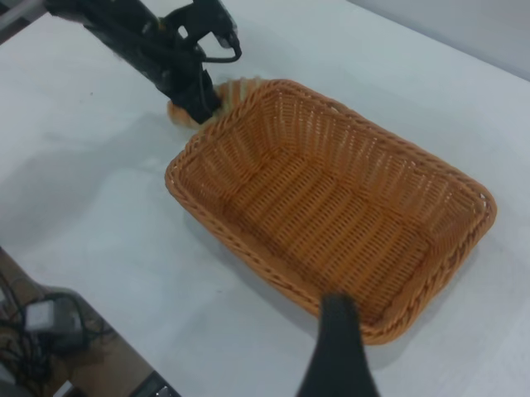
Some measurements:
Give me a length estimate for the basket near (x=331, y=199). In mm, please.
approximately 295mm
